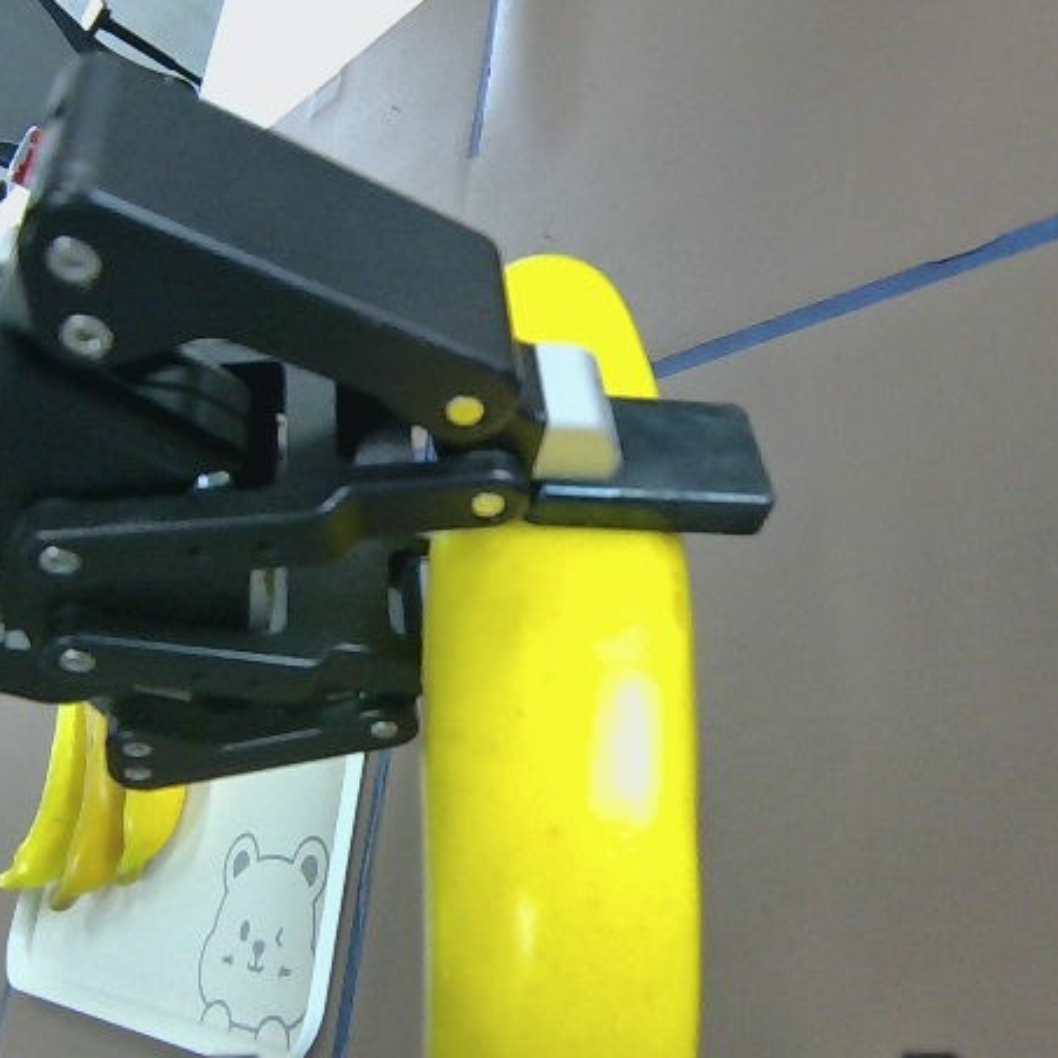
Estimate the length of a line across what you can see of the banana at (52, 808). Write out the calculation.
Physical size ≈ 12.2 cm
Opposite edges: (25, 888), (83, 721)
Size in pixels = √((83 − 25)² + (888 − 721)²) = 177 px
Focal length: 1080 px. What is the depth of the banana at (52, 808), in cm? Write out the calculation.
Distance from the camera = focal length × physical size / size in pixels = 1080 × 12.2 / 177 = 74.4 cm
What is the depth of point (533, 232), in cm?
60.2
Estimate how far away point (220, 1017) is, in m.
0.561
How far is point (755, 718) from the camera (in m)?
0.387
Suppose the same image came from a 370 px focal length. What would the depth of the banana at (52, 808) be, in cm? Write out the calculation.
Distance from the camera = focal length × physical size / size in pixels = 370 × 12.2 / 177 = 25.5 cm
